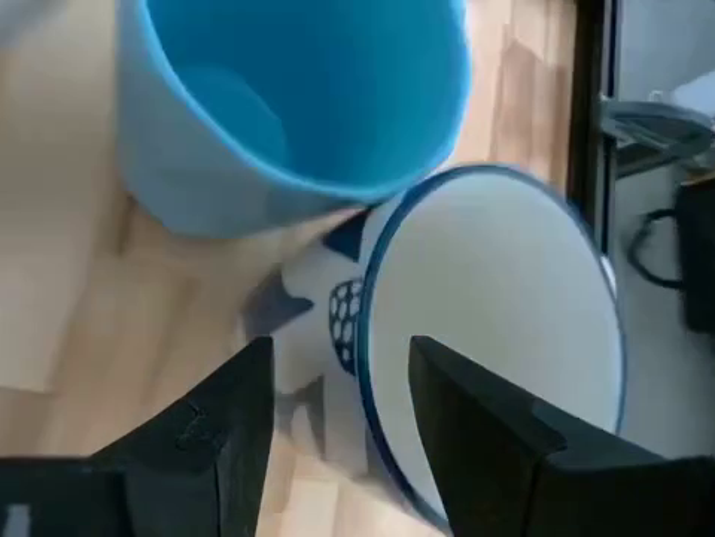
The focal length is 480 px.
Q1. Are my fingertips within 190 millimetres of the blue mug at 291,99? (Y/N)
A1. Y

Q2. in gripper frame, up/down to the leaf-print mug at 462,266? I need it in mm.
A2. up by 10 millimetres

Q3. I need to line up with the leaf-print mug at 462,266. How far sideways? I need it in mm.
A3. right by 34 millimetres

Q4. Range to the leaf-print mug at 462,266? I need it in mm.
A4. approximately 134 millimetres

